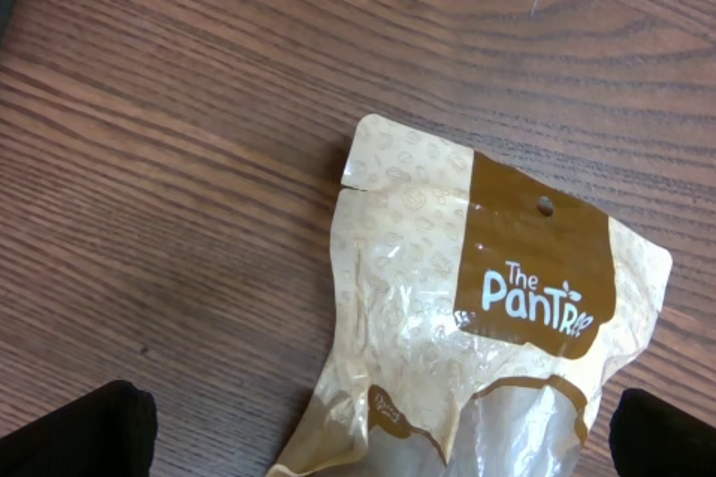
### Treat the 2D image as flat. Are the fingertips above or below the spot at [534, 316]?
Below.

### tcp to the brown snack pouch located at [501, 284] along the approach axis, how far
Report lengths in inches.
2.6 in.

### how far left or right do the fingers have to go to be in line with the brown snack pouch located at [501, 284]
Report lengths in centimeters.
Right: 4.1 cm.

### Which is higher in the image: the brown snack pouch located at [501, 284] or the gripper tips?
The brown snack pouch located at [501, 284].

